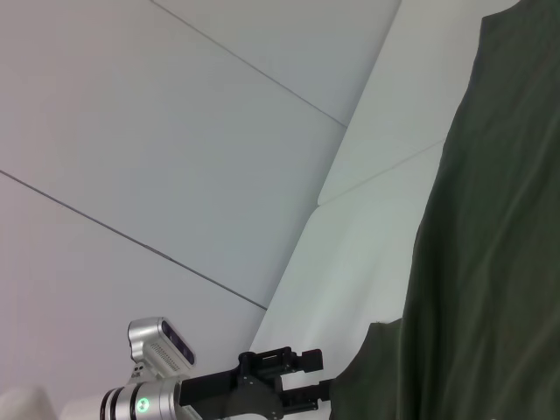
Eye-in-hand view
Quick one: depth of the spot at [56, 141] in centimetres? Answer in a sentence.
In camera coordinates, the spot at [56, 141] has a depth of 85 cm.
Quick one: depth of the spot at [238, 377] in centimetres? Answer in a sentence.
In camera coordinates, the spot at [238, 377] has a depth of 49 cm.
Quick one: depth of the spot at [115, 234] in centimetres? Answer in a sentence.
In camera coordinates, the spot at [115, 234] has a depth of 85 cm.
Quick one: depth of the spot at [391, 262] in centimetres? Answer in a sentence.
In camera coordinates, the spot at [391, 262] has a depth of 57 cm.
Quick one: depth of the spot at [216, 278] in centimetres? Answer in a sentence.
In camera coordinates, the spot at [216, 278] has a depth of 90 cm.
